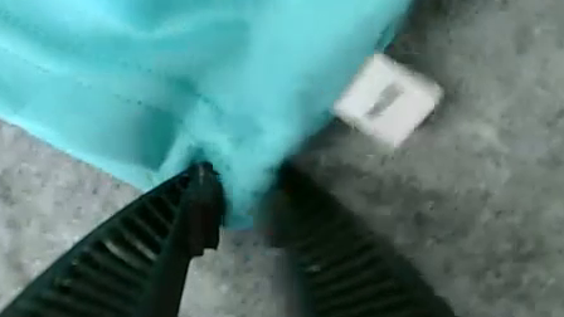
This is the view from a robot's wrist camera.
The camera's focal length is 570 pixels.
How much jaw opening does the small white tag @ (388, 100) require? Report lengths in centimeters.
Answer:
1.7 centimeters
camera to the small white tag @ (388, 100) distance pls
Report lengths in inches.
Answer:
4.8 inches
